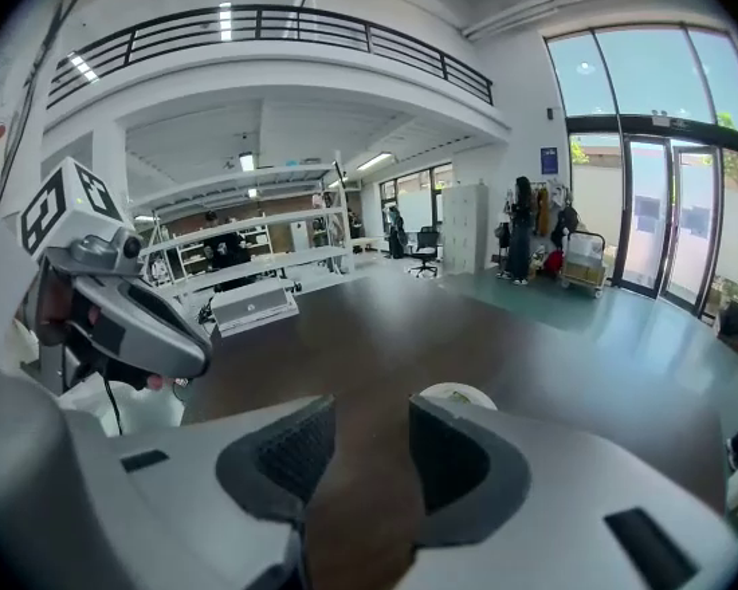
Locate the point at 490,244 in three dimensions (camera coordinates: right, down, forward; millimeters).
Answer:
(2661, -1114, 3980)

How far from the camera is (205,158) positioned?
2506mm

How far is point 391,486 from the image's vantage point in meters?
0.18

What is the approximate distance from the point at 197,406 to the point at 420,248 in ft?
16.64

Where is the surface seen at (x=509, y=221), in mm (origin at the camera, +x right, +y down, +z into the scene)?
(2570, -1355, 3160)

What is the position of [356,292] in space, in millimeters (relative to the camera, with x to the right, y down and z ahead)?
(-50, -8, 793)

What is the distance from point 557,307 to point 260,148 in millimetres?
4917

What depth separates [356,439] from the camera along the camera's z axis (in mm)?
247

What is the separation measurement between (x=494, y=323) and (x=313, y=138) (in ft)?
13.02

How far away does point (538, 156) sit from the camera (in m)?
2.58

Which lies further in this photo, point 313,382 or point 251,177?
point 251,177

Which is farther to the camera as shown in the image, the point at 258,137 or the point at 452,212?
the point at 452,212

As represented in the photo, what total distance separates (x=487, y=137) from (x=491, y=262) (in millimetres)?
2547

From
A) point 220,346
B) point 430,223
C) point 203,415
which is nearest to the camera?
point 203,415

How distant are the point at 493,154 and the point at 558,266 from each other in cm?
256.9

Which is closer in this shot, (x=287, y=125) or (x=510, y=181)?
(x=287, y=125)

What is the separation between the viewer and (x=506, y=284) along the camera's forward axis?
291.7 centimetres

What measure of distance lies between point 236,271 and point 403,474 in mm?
2105

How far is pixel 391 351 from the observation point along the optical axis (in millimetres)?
424

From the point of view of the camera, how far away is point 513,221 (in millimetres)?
2815

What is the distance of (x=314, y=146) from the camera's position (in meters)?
3.26

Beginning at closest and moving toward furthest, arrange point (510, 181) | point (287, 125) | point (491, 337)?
point (491, 337), point (287, 125), point (510, 181)

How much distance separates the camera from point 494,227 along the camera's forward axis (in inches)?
148.96
